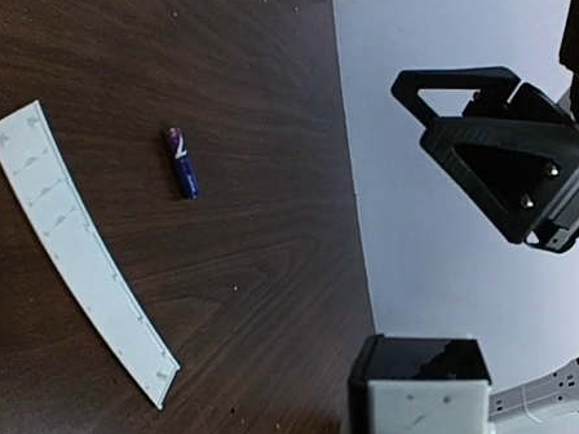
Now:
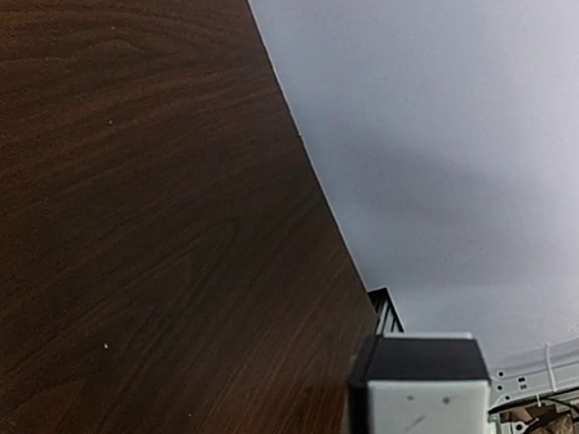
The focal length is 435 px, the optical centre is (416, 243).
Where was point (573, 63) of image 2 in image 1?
out of view
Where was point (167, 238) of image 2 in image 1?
[280, 229]
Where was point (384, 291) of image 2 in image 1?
hidden
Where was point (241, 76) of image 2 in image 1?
[330, 128]
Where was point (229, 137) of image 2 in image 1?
[320, 173]
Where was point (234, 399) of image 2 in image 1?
[297, 381]
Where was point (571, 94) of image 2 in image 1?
out of view
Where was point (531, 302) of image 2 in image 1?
[518, 384]
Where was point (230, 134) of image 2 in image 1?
[320, 171]
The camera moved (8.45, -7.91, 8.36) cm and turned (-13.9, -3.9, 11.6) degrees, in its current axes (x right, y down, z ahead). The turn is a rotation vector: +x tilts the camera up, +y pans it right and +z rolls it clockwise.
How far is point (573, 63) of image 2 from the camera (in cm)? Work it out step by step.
In image 1: out of view, so can't triangulate
Estimated depth ~ 59.9 cm
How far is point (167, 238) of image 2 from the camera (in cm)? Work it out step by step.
In image 1: (280, 229)
Lens distortion: too large to triangulate
Estimated depth ~ 29.8 cm
